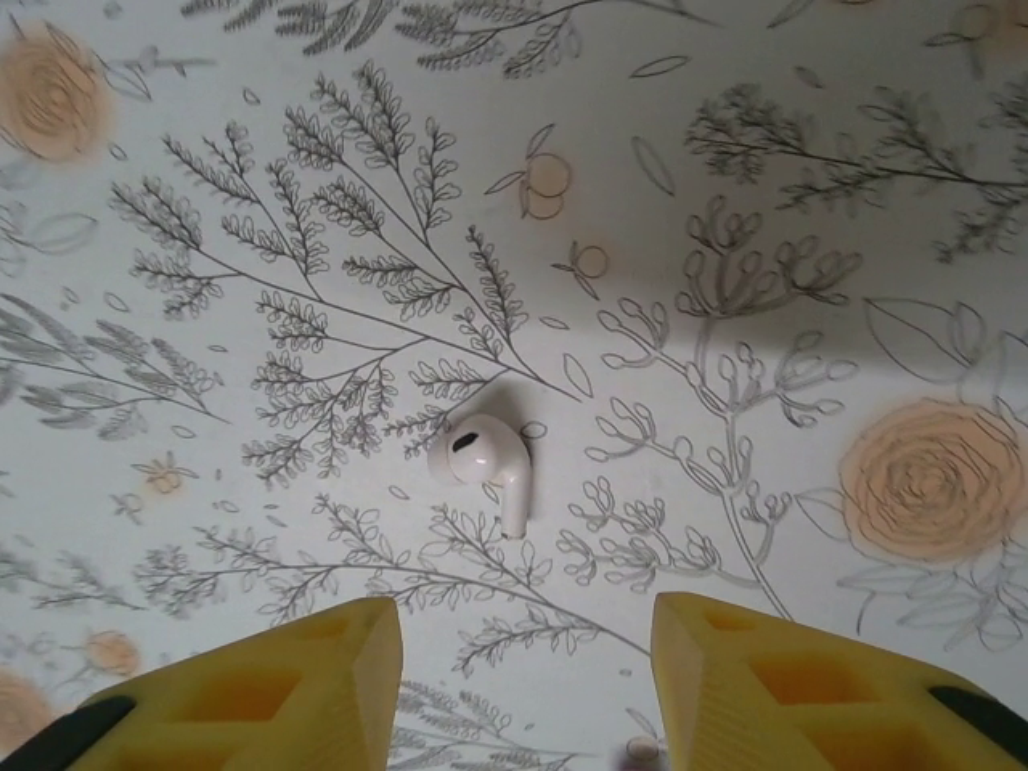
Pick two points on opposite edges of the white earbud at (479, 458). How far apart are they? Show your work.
Actual size ≈ 2.6 cm
Opposite edges: (447, 432), (529, 499)
Apparent size = √((529 − 447)² + (499 − 432)²) = 106 px
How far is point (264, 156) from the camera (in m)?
0.142
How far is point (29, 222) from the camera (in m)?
0.157
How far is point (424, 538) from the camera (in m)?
0.164
